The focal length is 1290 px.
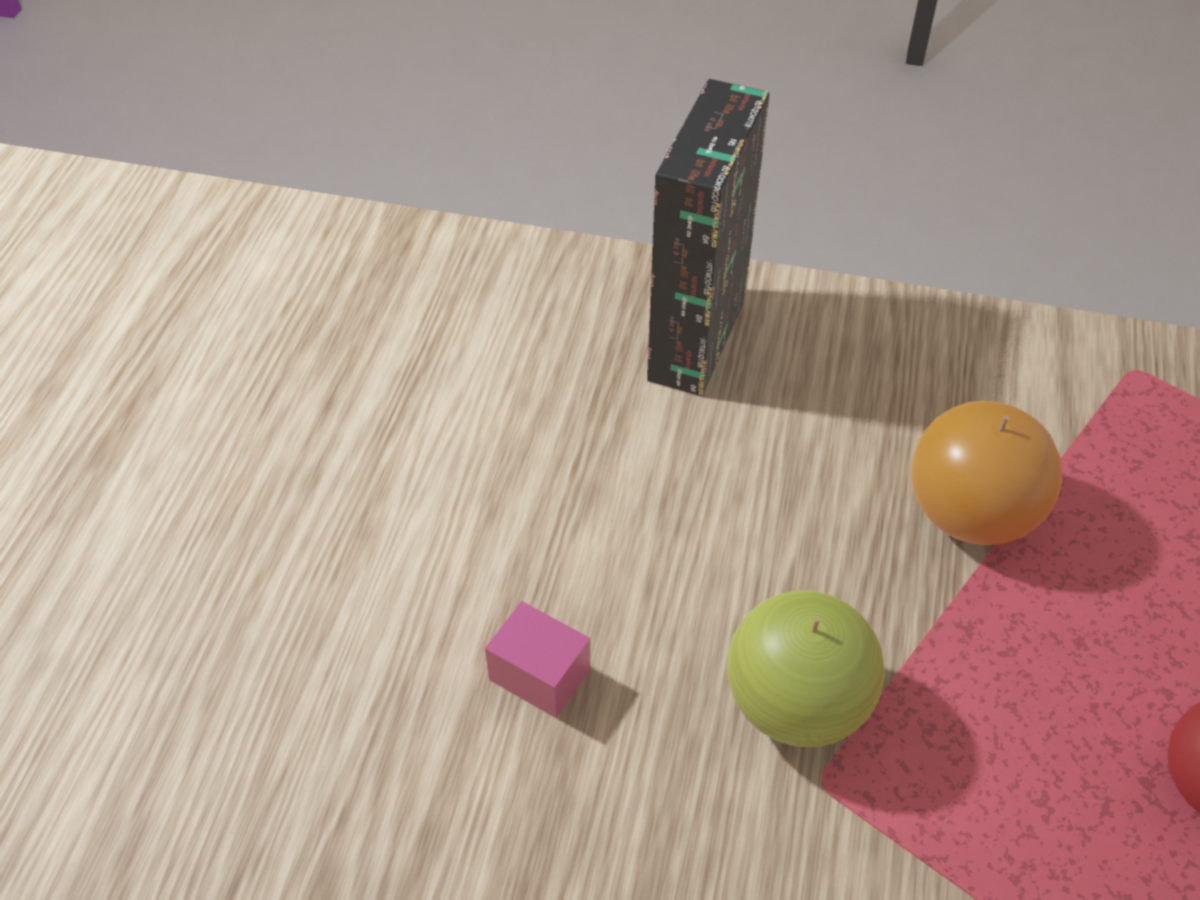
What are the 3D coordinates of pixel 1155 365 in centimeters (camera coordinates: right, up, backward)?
(35.2, 5.4, -81.7)

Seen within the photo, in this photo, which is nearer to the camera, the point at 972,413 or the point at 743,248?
the point at 972,413

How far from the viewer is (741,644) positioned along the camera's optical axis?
626 mm

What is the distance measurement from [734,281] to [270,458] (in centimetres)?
30.1

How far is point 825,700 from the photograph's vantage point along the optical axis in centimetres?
60.2

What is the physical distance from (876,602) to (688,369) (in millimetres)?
183

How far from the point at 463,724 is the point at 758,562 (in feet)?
0.615

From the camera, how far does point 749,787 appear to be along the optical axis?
0.639m

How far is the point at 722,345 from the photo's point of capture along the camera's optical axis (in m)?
0.817

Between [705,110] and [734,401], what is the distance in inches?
7.11

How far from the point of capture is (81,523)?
0.740 meters

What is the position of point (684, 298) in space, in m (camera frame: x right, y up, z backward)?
(0.049, 0.087, -0.741)

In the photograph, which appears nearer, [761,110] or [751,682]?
[751,682]

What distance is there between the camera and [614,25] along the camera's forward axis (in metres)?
2.627

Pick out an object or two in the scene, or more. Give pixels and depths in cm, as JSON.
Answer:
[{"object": "box", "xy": [704, 233], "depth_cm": 69.9}]

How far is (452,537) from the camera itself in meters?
0.734

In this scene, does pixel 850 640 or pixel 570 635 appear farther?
pixel 570 635

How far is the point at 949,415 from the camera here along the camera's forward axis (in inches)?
27.78
